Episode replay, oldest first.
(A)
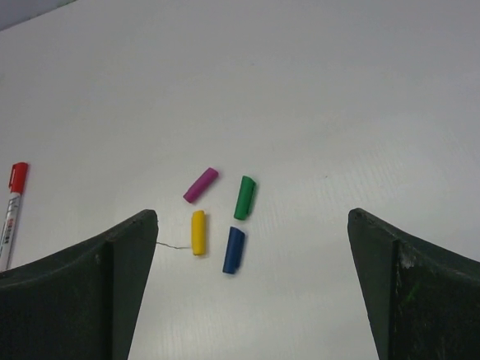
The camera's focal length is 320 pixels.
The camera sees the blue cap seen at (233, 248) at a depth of 0.290m.
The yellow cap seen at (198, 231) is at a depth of 0.307m.
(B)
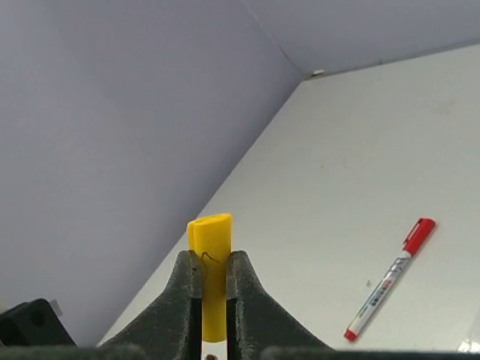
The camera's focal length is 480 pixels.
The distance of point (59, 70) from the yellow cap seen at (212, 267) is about 0.703m.
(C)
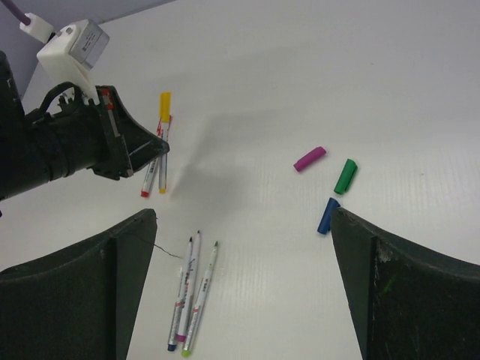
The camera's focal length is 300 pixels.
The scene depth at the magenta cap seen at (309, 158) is 0.361m.
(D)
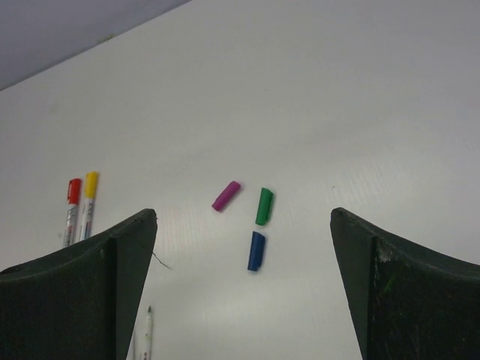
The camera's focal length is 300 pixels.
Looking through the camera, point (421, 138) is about 0.307m away.
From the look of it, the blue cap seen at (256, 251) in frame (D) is 0.314m from the camera.
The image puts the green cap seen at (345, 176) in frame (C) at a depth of 0.336m.
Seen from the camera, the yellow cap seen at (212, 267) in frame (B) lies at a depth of 0.129m.
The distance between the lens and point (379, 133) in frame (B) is 0.645m.
